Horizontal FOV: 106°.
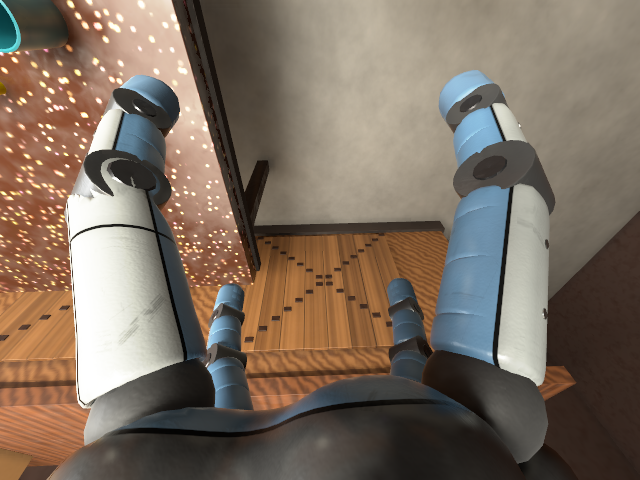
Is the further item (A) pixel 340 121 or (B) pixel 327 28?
(A) pixel 340 121

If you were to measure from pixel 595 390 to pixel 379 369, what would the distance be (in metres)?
2.354

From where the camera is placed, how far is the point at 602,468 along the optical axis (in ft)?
5.709

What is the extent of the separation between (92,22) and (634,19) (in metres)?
1.882

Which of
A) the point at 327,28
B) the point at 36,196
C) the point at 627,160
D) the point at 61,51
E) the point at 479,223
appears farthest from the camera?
the point at 627,160

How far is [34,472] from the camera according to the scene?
1743mm

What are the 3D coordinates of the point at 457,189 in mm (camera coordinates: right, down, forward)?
(36, -13, 64)

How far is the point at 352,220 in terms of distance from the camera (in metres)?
1.642

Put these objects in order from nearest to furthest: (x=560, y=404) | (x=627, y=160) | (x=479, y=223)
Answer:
(x=479, y=223), (x=627, y=160), (x=560, y=404)

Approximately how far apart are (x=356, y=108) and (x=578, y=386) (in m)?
2.948

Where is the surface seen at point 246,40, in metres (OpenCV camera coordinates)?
(-0.308, -0.835, 1.016)

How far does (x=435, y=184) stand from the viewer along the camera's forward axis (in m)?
1.487

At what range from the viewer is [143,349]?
40 millimetres

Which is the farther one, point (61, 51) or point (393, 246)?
point (393, 246)

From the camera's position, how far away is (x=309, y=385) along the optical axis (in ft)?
2.846

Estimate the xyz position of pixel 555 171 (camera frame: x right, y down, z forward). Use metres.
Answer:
(1.414, -0.411, 1.458)

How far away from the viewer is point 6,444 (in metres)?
1.144

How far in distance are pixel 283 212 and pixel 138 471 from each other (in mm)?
1580

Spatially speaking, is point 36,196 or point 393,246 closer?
point 36,196

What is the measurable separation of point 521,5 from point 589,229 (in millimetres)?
1647

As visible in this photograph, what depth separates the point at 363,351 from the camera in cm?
100.8

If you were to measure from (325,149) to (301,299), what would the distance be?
0.804 meters

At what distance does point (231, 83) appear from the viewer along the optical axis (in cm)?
111.3
